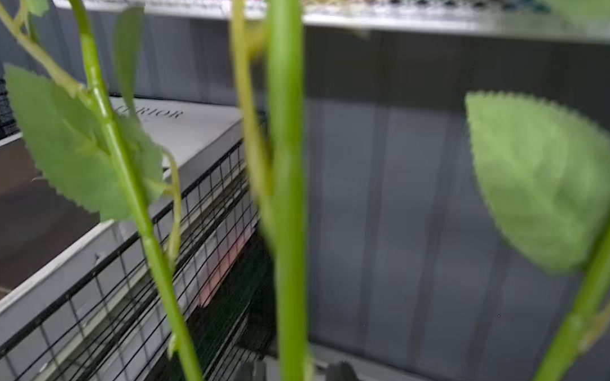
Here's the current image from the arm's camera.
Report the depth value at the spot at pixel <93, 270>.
7.0 inches
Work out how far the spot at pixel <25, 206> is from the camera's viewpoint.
8.7 inches
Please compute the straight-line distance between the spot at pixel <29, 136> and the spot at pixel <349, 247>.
12.2 inches
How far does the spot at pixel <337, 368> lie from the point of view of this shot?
3.5 inches
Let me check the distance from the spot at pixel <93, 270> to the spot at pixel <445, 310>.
12.4 inches
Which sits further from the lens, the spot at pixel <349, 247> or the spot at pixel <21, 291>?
the spot at pixel <349, 247>
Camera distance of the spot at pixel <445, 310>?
14.8 inches
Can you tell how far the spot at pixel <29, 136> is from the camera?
4.3 inches
